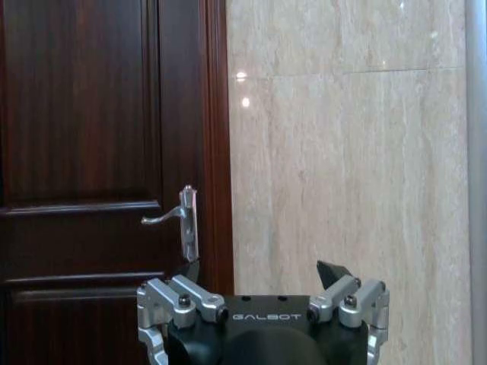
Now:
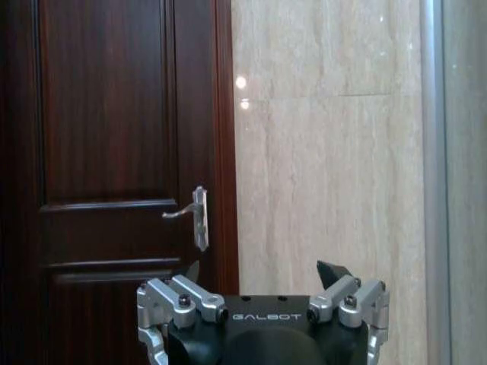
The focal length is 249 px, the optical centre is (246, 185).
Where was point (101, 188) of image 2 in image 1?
[70, 187]
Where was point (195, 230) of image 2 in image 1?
[182, 238]
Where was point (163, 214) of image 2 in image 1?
[144, 219]
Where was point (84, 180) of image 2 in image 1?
[49, 178]
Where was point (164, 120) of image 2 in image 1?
[145, 105]
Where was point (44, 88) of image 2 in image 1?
out of view
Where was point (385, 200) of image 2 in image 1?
[418, 202]
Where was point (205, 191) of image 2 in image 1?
[194, 191]
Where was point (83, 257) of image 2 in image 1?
[48, 270]
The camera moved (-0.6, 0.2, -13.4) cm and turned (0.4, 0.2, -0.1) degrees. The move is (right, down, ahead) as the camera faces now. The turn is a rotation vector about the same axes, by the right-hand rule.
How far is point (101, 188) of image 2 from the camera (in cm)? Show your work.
Same point in image 1: (70, 187)
Lens distortion: small
With the camera's turn undone = (70, 187) rotated by (-0.4, -0.2, 0.1) degrees = (69, 188)
Shift in x = 69 − 101 = -32 px
Pixels from centre = 69 − 246 = -177 px
Depth = (focal length × move right − pixels from centre × move ahead) / shift = (249 × (-0.6) − (-177) × (-13.4)) / (-32) = (-149.4 − 2371.8) / (-32) = -2521.2 / (-32) = 78.8 cm
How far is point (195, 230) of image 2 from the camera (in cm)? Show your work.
Same point in image 1: (182, 238)
Lens distortion: small, but non-square pixels can throw off triangulation
Depth by eye ≈ 76.0 cm
